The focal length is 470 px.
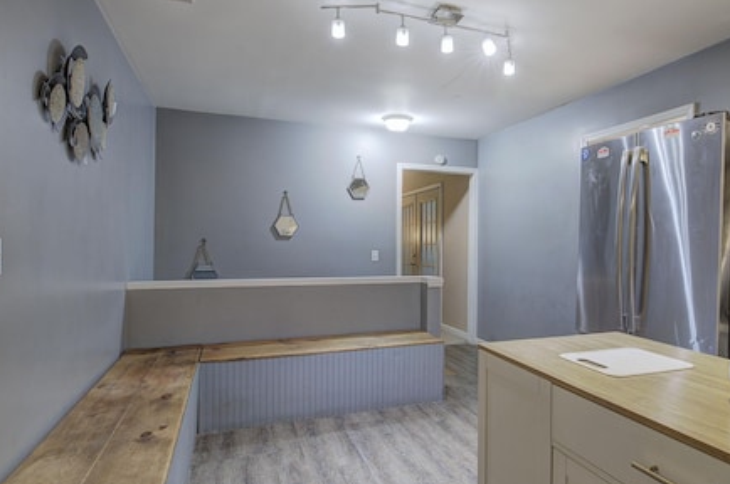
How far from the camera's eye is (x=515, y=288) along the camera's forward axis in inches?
179

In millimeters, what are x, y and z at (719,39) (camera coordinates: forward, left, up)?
(2525, -2066, 1180)

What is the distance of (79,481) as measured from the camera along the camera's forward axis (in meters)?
1.57

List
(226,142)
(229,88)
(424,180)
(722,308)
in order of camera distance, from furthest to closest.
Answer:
(424,180)
(226,142)
(229,88)
(722,308)

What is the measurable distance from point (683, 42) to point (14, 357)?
139 inches

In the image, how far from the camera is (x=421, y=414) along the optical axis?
10.9 ft

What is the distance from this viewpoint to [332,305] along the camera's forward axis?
372 centimetres

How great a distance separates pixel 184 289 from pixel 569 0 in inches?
117

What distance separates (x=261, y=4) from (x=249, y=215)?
2615 mm

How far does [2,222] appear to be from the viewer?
1.51m

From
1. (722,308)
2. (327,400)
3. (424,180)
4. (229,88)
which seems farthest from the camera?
(424,180)

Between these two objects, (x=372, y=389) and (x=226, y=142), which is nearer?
(x=372, y=389)

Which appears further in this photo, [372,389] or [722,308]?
[372,389]

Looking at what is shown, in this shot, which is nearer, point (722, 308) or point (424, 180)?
point (722, 308)

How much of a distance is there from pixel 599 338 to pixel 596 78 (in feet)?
7.89

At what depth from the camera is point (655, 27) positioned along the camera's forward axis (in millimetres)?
2440

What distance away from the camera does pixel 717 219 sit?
1939 mm

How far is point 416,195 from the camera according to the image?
6.98m

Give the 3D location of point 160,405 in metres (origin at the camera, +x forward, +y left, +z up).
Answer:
(2.26, 0.94, -0.77)

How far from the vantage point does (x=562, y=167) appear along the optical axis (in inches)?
154

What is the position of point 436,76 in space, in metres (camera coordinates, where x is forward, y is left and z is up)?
(3.38, -0.54, 1.21)

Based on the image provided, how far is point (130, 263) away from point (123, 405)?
1.42 m

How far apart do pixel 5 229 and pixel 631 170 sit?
2.67 m
